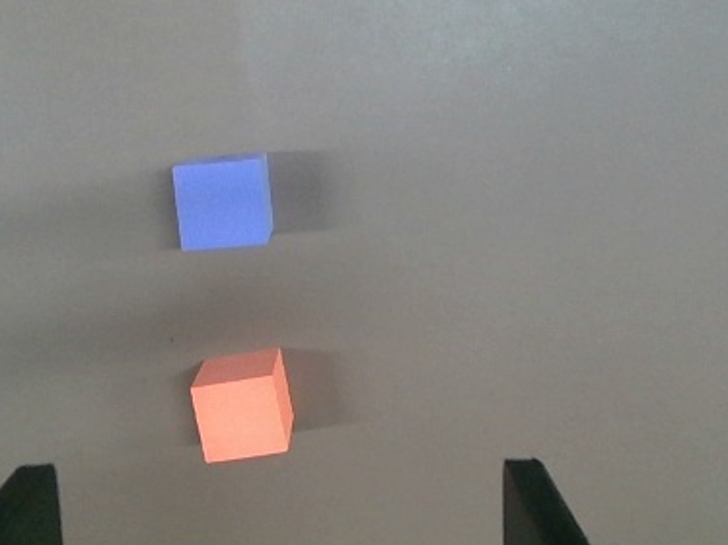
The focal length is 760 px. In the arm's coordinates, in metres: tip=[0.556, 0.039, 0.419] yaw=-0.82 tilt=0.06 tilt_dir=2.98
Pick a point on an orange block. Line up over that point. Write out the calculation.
Orange block: pixel (242, 407)
Spot straight below the gripper: (336, 195)
Error right in the image ≈ -0.069 m
Error up in the image ≈ -0.147 m
Image right, in the arm's axes = (cos(yaw), sin(yaw)) = (cos(-0.82), sin(-0.82)) = (0.682, -0.731)
Image up, in the arm's axes = (-sin(yaw), cos(yaw)) = (0.731, 0.682)
Move = error right × image right + error up × image up = -0.069 × (0.682, -0.731) + (-0.147) × (0.731, 0.682) = (-0.155, -0.050) m
Goal = tip + move = (0.556, 0.039) + (-0.155, -0.050) = (0.401, -0.011) m
Distance to move = √((-0.155)² + (-0.050)²) = 0.163 m
Lined up to begin with (within 0.02 m)? 0.163 ≥ 0.02, so no
